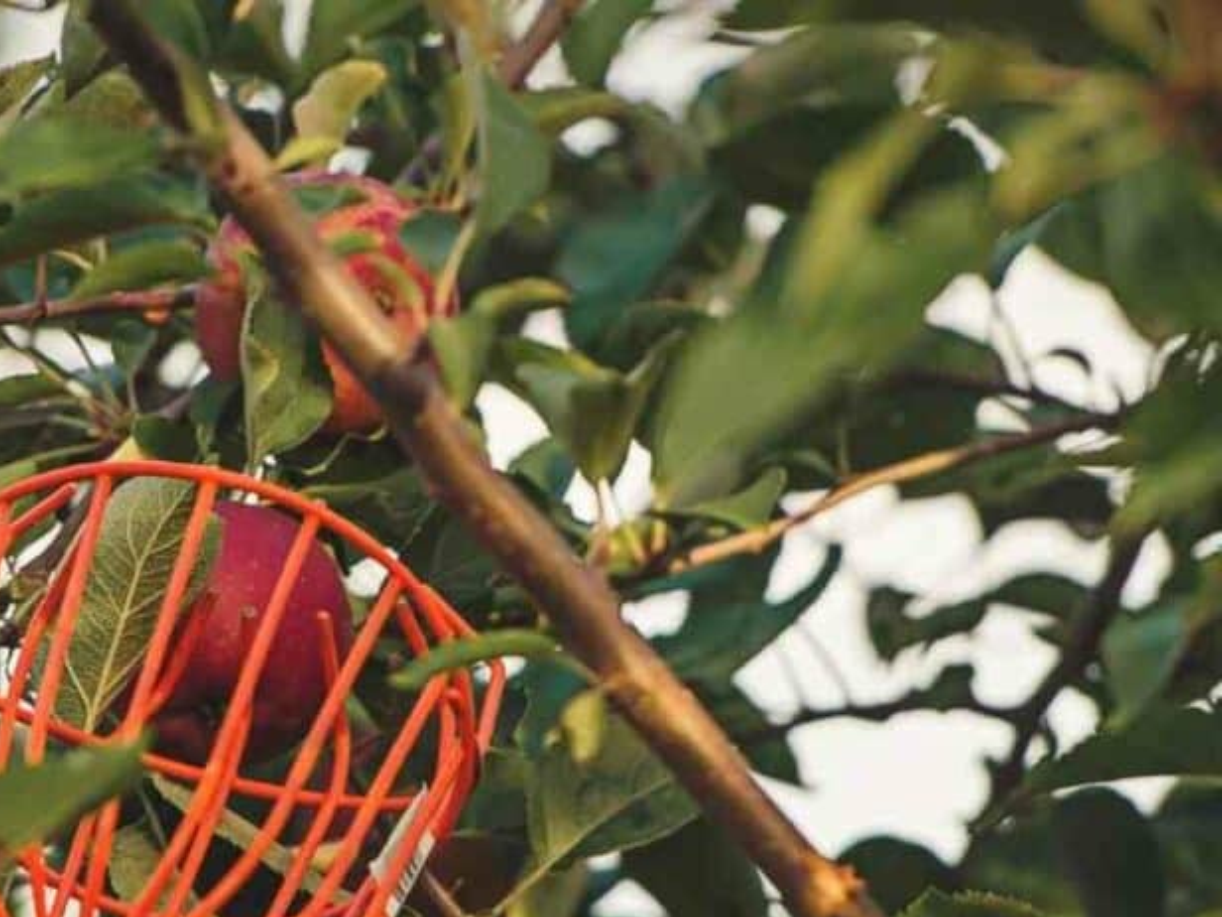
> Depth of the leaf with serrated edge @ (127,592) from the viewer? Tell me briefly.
I'd estimate 116.0 cm.
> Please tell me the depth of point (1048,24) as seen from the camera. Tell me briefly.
Its depth is about 90.0 cm.
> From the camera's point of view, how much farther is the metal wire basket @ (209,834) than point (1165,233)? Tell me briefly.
Roughly 23.0 cm.
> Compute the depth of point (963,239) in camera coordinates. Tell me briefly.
Close to 86.6 cm.
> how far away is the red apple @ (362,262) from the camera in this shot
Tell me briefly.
I'd say 123.5 cm.
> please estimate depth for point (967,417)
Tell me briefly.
About 155.1 cm from the camera.
